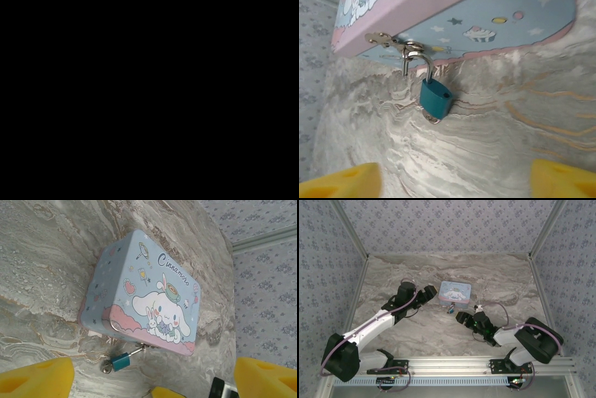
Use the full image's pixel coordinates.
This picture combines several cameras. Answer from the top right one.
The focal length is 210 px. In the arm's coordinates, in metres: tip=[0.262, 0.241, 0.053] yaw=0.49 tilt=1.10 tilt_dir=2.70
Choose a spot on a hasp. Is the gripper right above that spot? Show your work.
Hasp: pixel (389, 40)
Going straight down, the gripper lands at: (509, 170)
Offset right in the picture ≈ -0.029 m
Offset up in the picture ≈ 0.072 m
Picture right, in the arm's axes = (cos(yaw), sin(yaw)) = (cos(0.49), sin(0.49)) = (0.882, 0.471)
Picture up, in the arm's axes = (-sin(yaw), cos(yaw)) = (-0.471, 0.882)
Move = offset right * picture right + offset up * picture up = -0.029 * (0.882, 0.471) + 0.072 * (-0.471, 0.882) = (-0.059, 0.050) m
Goal = tip + move = (0.262, 0.241) + (-0.059, 0.050) = (0.203, 0.291) m
Length of the move = sqrt((-0.059)^2 + 0.050^2) = 0.077 m
Lined up (within 0.02 m)? 0.077 >= 0.02, so no
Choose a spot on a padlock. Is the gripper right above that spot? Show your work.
Padlock: pixel (436, 97)
Going straight down, the gripper lands at: (509, 170)
Offset right in the picture ≈ -0.038 m
Offset up in the picture ≈ 0.048 m
Picture right, in the arm's axes = (cos(yaw), sin(yaw)) = (cos(0.49), sin(0.49)) = (0.882, 0.471)
Picture up, in the arm's axes = (-sin(yaw), cos(yaw)) = (-0.471, 0.882)
Move = offset right * picture right + offset up * picture up = -0.038 * (0.882, 0.471) + 0.048 * (-0.471, 0.882) = (-0.056, 0.024) m
Goal = tip + move = (0.262, 0.241) + (-0.056, 0.024) = (0.206, 0.265) m
Length of the move = sqrt((-0.056)^2 + 0.024^2) = 0.061 m
Lined up (within 0.02 m)? 0.061 >= 0.02, so no
